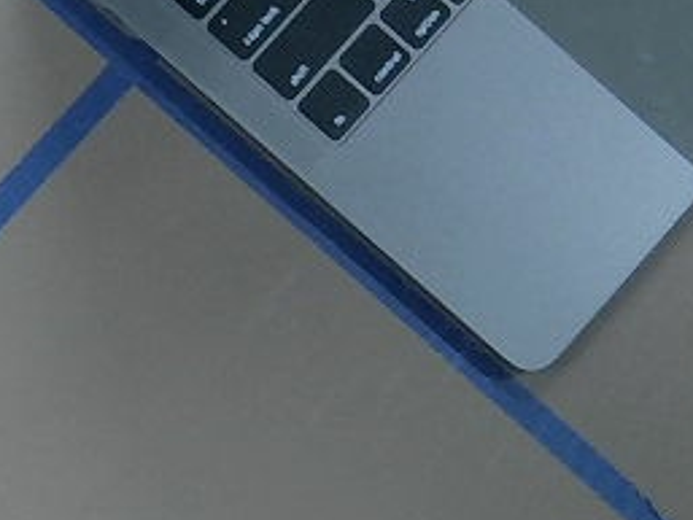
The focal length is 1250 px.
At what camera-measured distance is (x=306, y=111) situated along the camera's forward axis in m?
0.393

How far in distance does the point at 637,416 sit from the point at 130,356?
0.515 ft

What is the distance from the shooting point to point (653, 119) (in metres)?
0.414

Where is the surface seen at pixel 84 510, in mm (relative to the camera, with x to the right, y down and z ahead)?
(-77, 75, 363)

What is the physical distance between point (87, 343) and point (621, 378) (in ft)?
0.540

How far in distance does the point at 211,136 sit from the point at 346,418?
9.7 cm

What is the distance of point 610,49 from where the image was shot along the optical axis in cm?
41.5

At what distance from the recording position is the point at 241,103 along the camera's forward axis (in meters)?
0.390

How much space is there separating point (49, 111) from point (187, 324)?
7.8 cm

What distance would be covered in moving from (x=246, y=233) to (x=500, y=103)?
88mm

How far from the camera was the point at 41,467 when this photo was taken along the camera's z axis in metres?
0.363

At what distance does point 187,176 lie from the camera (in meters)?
0.387

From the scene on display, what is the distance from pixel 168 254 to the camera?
382 mm

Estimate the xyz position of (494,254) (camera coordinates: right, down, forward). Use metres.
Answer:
(0.045, -0.001, 0.397)

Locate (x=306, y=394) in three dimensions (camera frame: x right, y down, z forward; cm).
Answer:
(-1.2, 4.1, 38.2)

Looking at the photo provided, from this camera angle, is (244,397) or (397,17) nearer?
(244,397)

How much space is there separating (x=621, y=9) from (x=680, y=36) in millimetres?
20

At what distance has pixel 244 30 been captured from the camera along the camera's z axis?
1.294 feet

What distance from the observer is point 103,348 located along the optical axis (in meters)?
0.373
